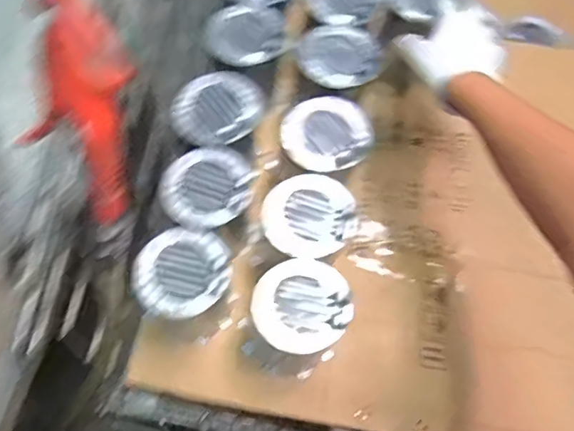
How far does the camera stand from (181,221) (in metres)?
0.535

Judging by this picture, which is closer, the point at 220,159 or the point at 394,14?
the point at 220,159

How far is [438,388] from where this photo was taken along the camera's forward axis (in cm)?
60.9

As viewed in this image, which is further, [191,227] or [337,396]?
[337,396]

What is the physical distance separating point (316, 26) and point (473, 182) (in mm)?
269

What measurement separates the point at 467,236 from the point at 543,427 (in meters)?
0.221

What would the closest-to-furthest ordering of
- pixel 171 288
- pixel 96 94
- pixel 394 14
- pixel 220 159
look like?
pixel 96 94 → pixel 171 288 → pixel 220 159 → pixel 394 14

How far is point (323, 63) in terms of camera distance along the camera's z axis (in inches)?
24.95

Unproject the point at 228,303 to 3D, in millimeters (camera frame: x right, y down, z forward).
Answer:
(-67, 100, 616)

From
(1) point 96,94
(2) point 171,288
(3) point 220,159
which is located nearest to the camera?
(1) point 96,94

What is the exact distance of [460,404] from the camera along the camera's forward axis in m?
0.606

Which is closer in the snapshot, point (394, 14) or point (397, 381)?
point (397, 381)

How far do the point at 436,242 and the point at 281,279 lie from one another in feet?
0.790

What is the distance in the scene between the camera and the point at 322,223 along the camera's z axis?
0.558 m

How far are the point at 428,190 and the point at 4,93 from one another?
0.490 meters

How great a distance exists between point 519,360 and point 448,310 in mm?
87

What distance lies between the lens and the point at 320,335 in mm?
504

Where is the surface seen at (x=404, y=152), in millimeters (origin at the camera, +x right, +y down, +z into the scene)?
(146, -79, 725)

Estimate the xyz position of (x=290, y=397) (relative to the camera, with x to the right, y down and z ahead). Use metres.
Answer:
(0.003, 0.195, 0.584)

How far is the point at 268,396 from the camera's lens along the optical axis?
1.916 ft

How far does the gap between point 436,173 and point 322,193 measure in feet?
0.687

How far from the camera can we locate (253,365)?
0.597 meters

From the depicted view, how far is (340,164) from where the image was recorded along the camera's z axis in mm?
587
